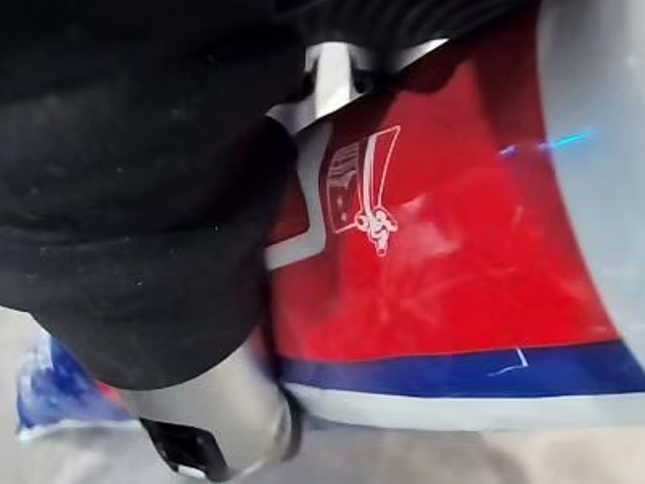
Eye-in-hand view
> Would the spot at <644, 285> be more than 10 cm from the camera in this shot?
No
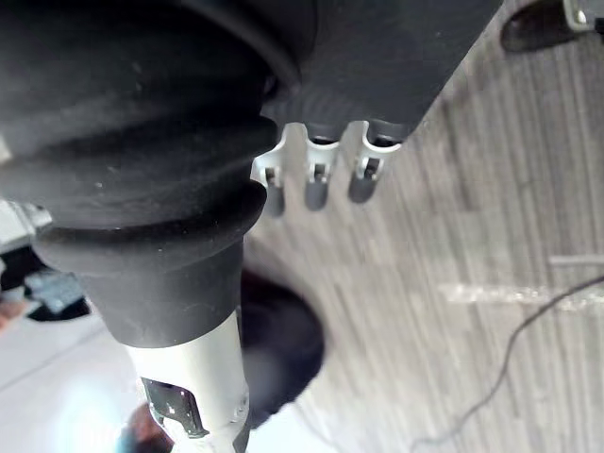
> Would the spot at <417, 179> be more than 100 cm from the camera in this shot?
No
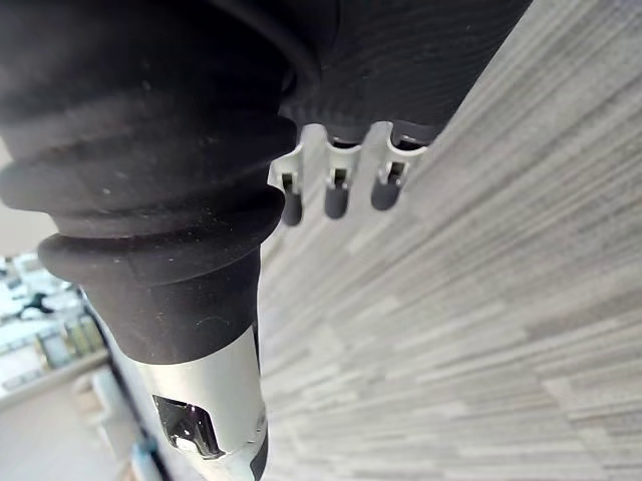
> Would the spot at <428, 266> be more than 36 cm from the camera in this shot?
Yes
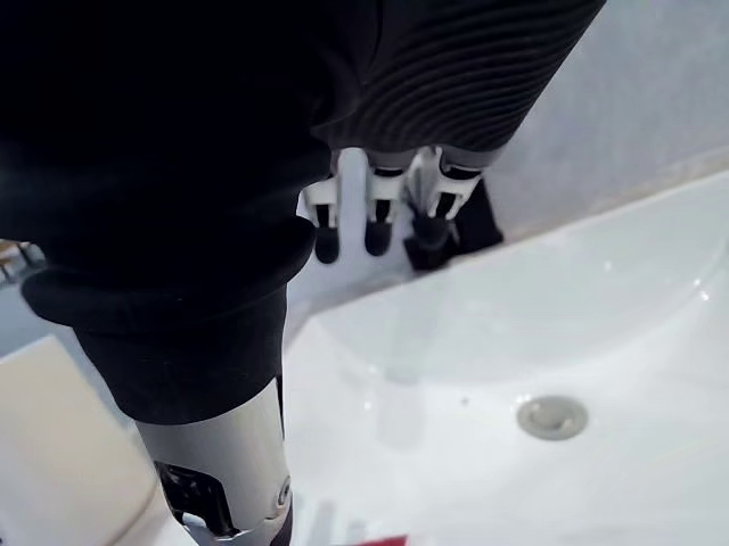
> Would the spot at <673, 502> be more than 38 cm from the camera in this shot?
No
